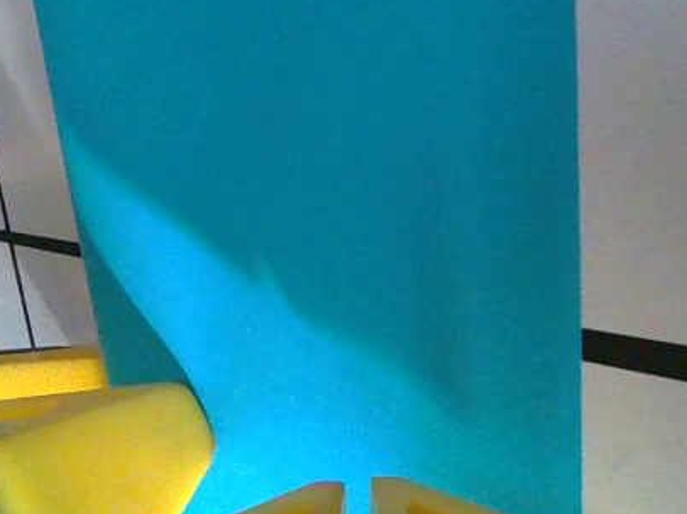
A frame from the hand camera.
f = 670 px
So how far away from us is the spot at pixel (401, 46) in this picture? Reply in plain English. Roughly 84 millimetres from the viewpoint.
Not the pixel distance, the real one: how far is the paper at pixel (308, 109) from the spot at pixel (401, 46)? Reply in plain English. About 18 millimetres apart.
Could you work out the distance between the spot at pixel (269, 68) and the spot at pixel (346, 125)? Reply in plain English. 16 millimetres or so.
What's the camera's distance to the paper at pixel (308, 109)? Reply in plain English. Around 97 millimetres.
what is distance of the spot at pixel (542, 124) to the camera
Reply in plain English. I'd estimate 74 millimetres.
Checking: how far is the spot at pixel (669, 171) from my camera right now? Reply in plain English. I'd say 66 millimetres.
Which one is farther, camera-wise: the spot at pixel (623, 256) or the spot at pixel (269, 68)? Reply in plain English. The spot at pixel (269, 68), it's more distant.
